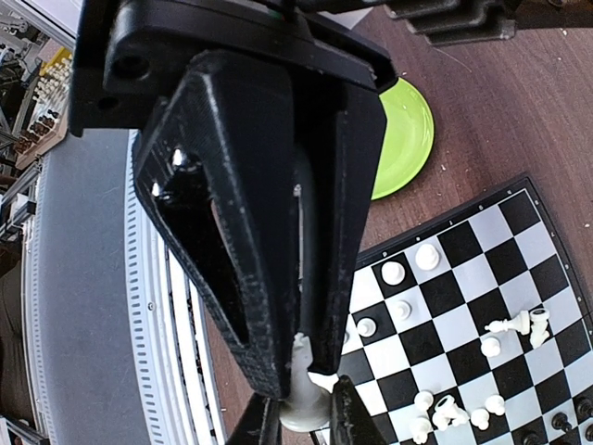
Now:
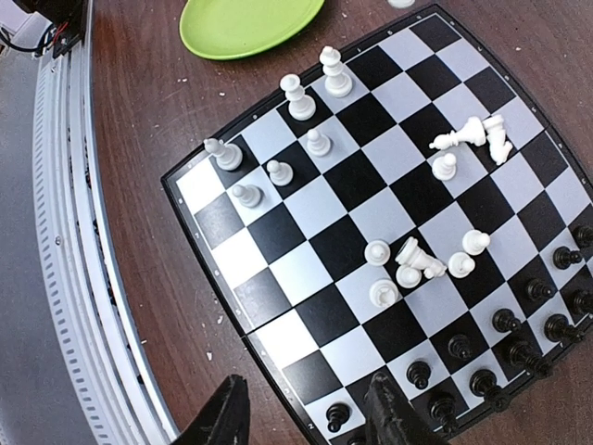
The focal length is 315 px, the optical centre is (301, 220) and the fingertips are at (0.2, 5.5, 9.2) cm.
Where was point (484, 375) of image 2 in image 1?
out of view
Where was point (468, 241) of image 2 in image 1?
[490, 402]
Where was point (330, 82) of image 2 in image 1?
[421, 254]
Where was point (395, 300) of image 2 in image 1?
[427, 433]
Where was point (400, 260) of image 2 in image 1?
[438, 411]
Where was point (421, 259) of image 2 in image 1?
[453, 411]
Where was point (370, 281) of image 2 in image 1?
[413, 416]
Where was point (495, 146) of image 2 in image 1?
[535, 334]
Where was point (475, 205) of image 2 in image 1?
[505, 376]
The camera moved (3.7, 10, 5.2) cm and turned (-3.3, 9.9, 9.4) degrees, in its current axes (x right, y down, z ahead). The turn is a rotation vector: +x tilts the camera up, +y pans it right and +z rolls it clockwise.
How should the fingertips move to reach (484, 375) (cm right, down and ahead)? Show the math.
Match in image 1: out of view, so can't triangulate
Depth by eye ~ 16.0 cm
Right of the camera ~ 11.6 cm
Down from the camera ~ 9.9 cm
From the fingertips = (right, down, depth) - fingertips = (11.6, 9.9, 16.0) - (0.2, 5.5, 9.2) = (11.4, 4.4, 6.8) cm
If I closed now, would that point be between the fingertips? no
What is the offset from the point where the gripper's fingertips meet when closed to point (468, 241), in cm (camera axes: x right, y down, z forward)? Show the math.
Match in image 1: (490, 402)
Lens distortion: too large to triangulate
Depth by eye ~ 17.8 cm
Right of the camera ~ 10.5 cm
Down from the camera ~ 1.3 cm
From the fingertips = (right, down, depth) - fingertips = (10.5, 1.3, 17.8) - (0.2, 5.5, 9.2) = (10.3, -4.2, 8.6) cm
If I closed now, would that point be between the fingertips? no
